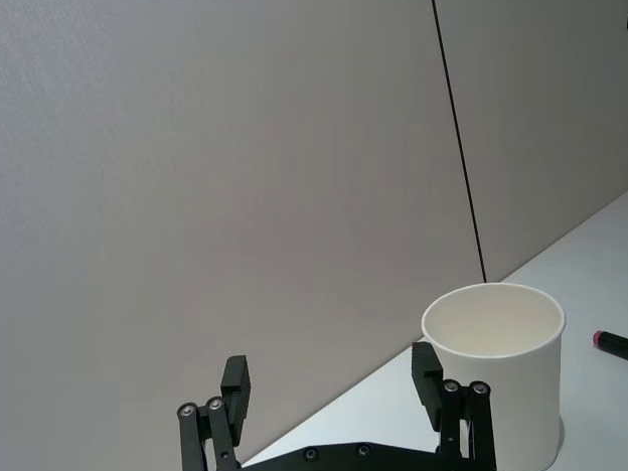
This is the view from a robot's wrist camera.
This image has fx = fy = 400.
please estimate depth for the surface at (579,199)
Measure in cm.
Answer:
57.8 centimeters.
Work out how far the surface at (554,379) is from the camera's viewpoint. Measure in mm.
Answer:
250 millimeters.
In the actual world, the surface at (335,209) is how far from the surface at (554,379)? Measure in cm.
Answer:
21.1 centimeters.
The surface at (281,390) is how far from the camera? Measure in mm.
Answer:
359 millimeters.
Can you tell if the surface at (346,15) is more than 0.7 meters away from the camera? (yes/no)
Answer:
No.
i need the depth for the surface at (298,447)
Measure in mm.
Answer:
354 millimeters.
